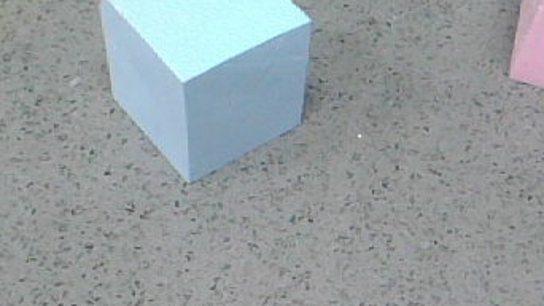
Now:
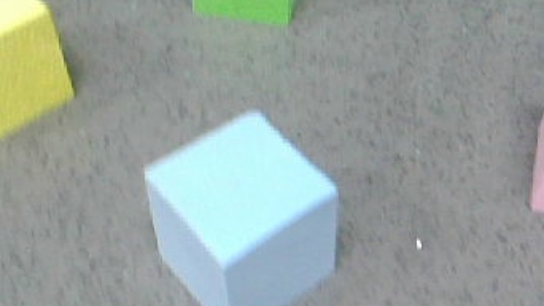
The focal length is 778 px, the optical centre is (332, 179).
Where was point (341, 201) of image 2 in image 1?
[311, 54]
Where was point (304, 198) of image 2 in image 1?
[275, 26]
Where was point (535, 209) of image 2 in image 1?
[513, 78]
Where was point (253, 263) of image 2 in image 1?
[216, 89]
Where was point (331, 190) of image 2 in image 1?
[306, 21]
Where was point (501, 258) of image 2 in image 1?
[476, 123]
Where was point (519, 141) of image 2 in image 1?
[499, 13]
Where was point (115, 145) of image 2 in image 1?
out of view
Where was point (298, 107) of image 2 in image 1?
out of view
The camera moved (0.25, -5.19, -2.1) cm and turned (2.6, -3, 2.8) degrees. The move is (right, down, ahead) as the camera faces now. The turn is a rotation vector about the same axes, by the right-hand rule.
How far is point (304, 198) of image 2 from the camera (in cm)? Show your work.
Same point in image 1: (275, 26)
Lens distortion: small
Without the rotation = (275, 26) rotated by (-2.6, 3, -2.8) degrees = (310, 65)
Parallax in y = 65 - 198 = -133 px
Pixels from centre = 65 - 179 = -114 px
Depth = (focal length * move down - pixels from centre * move ahead) / parallax = (778 * (-5.19) - (-114) * (-2.1)) / (-133) = (-4037.82 - 239.4) / (-133) = -4277.22 / (-133) = 32.2 cm
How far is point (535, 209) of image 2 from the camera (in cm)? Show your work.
Same point in image 1: (513, 78)
Lens distortion: small
Without the rotation = (513, 78) rotated by (-2.6, 3, -2.8) degrees = (551, 103)
Parallax in y = 103 - 209 = -106 px
Pixels from centre = 103 - 179 = -76 px
Depth = (focal length * move down - pixels from centre * move ahead) / parallax = (778 * (-5.19) - (-76) * (-2.1)) / (-106) = (-4037.82 - 159.6) / (-106) = -4197.42 / (-106) = 39.6 cm
